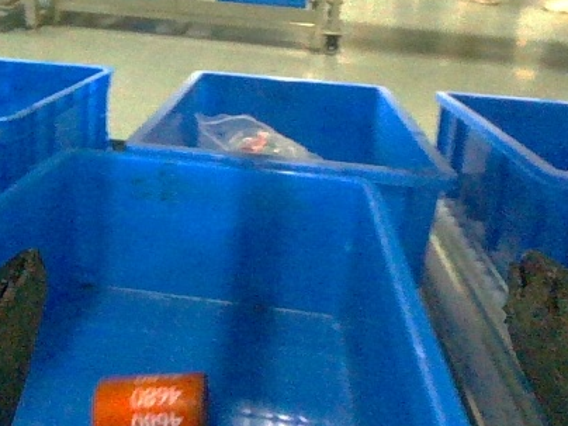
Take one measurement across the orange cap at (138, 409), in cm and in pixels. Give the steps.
True size ≈ 8.4 cm
Endpoints: (94, 411), (206, 406)
Size in the image = √((206 − 94)² + (411 − 406)²) = 112 px
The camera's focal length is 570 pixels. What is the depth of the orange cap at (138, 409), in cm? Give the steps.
Depth = focal length × true size ÷ size in the image = 570 × 8.4 ÷ 112 = 42.8 cm
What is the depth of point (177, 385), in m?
0.432
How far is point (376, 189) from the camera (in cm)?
54.1
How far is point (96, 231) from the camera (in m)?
0.607
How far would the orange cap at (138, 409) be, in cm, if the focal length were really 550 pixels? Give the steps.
Depth = focal length × true size ÷ size in the image = 550 × 8.4 ÷ 112 = 41.2 cm
